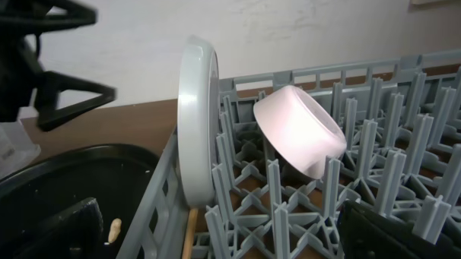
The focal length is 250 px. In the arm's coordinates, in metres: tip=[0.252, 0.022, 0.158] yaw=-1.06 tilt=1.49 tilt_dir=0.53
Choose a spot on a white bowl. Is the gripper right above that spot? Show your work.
White bowl: pixel (302, 131)
Going straight down, the gripper lands: below the image
Gap right in the image ≈ 0.076 m
Gap up in the image ≈ 0.152 m
Image right, in the arm's axes = (cos(yaw), sin(yaw)) = (cos(-1.06), sin(-1.06)) = (0.489, -0.872)
Image up, in the arm's axes = (-sin(yaw), cos(yaw)) = (0.872, 0.489)
Move = gap right × image right + gap up × image up = 0.076 × (0.489, -0.872) + 0.152 × (0.872, 0.489) = (0.170, 0.008) m
Goal = tip + move = (0.252, 0.022) + (0.170, 0.008) = (0.422, 0.030) m
Length of the move = √(0.170² + 0.008²) = 0.170 m
Lined up (within 0.02 m)? 0.170 ≥ 0.02, so no
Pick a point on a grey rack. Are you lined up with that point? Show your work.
Grey rack: pixel (378, 103)
Going straight down, the gripper lands: below the image
Gap right in the image ≈ 0.229 m
Gap up in the image ≈ 0.278 m
Image right, in the arm's axes = (cos(yaw), sin(yaw)) = (cos(-1.06), sin(-1.06)) = (0.489, -0.872)
Image up, in the arm's axes = (-sin(yaw), cos(yaw)) = (0.872, 0.489)
Move = gap right × image right + gap up × image up = 0.229 × (0.489, -0.872) + 0.278 × (0.872, 0.489) = (0.354, -0.064) m
Goal = tip + move = (0.252, 0.022) + (0.354, -0.064) = (0.606, -0.042) m
Length of the move = √(0.354² + (-0.064)²) = 0.360 m
Lined up (within 0.02 m)? 0.360 ≥ 0.02, so no
